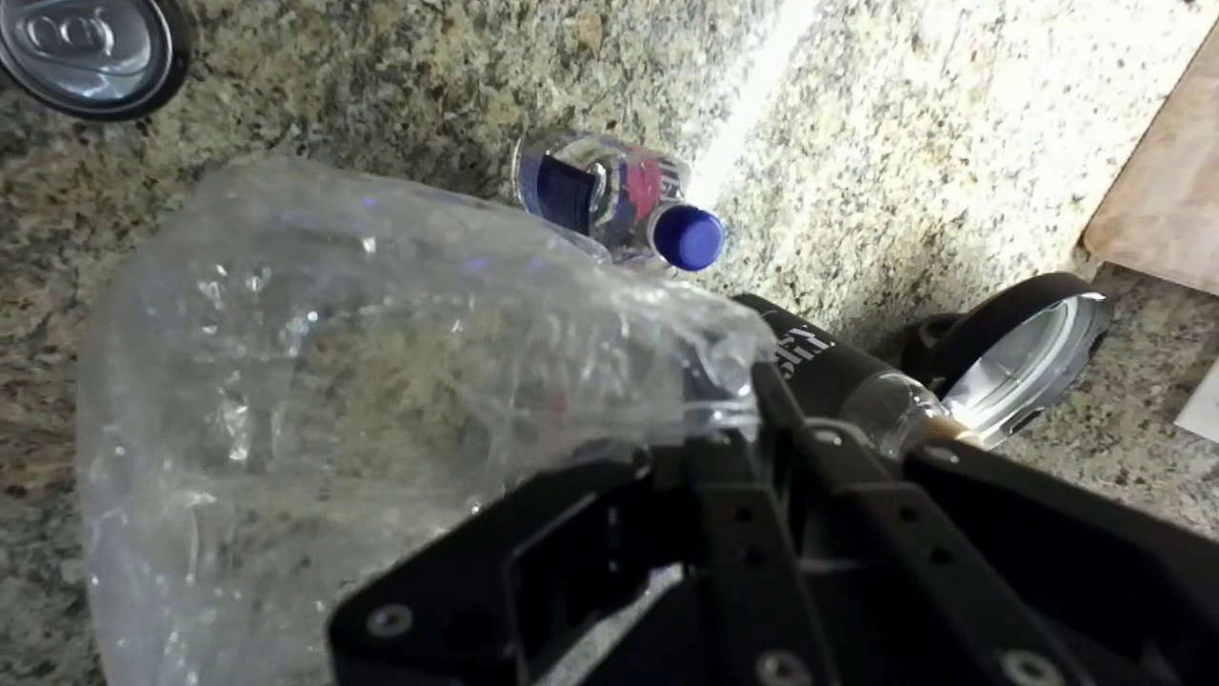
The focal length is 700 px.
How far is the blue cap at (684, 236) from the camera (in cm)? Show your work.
True span ≈ 3.5 cm
Opposite edges: (653, 225), (720, 249)
Span in the image = √((720 − 653)² + (249 − 225)²) = 71 px
Distance from the camera = focal length × true span / span in the image = 700 × 3.5 / 71 = 34.5 cm
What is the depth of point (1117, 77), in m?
0.702
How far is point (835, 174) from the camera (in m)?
0.592
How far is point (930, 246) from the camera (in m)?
0.678
